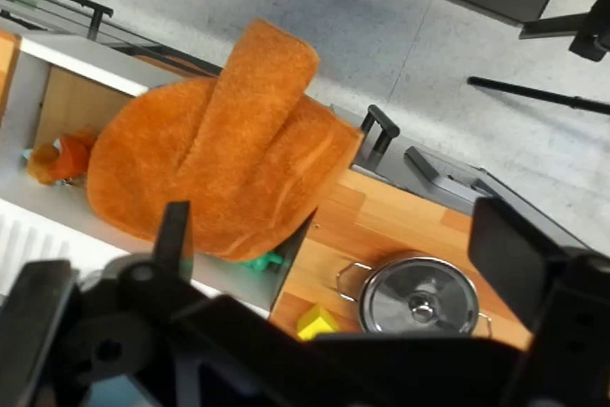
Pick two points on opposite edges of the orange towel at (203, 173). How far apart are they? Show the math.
True size ≈ 23.7 cm
Opposite edges: (119, 228), (315, 102)
Size in the image = √((315 - 119)² + (228 - 102)²) = 233 px
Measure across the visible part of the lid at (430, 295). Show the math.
True size ≈ 10.5 cm
Opposite edges: (362, 295), (475, 295)
Size in the image = 475 - 362 = 113 px
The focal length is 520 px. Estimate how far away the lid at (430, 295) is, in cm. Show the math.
Depth = focal length × true size / size in the image = 520 × 10.5 / 113 = 48.3 cm
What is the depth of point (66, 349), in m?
0.10
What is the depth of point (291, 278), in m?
0.51
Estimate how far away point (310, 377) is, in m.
0.08
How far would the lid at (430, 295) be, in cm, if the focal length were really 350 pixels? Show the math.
Depth = focal length × true size / size in the image = 350 × 10.5 / 113 = 32.5 cm
